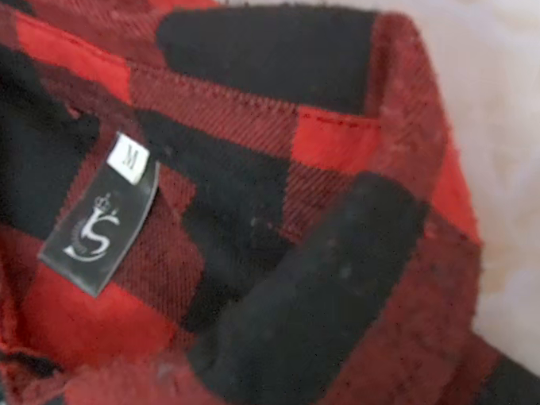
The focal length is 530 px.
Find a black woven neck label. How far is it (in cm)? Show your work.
Location: (100, 224)
Edge pixels: (83, 198), (138, 235)
Span in the image = sqrt((138 - 83)**2 + (235 - 198)**2) = 66 px
Real span ~ 1.7 cm
Depth = focal length * real span / span in the image = 530 * 1.7 / 66 = 13.7 cm
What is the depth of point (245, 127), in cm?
10.2
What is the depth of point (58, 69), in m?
0.123
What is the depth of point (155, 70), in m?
0.108
